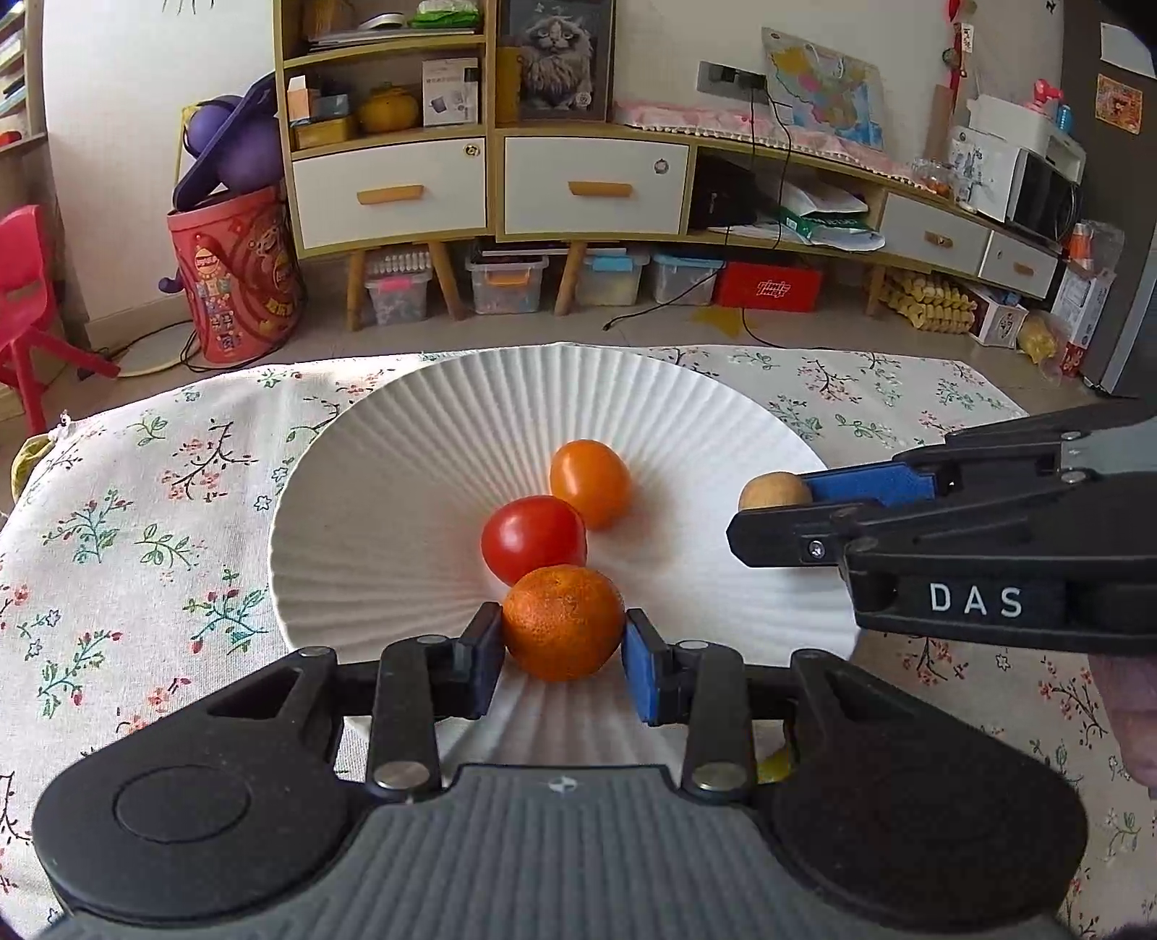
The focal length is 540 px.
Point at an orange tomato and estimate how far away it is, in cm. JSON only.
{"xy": [590, 483], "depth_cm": 20.6}
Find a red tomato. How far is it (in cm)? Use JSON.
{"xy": [534, 539], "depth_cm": 17.6}
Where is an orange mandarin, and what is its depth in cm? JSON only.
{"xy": [562, 633], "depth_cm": 13.5}
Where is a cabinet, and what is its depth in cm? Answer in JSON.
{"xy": [492, 181], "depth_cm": 85.7}
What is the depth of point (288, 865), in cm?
4.1
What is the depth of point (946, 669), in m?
0.176
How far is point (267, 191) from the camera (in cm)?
79.7
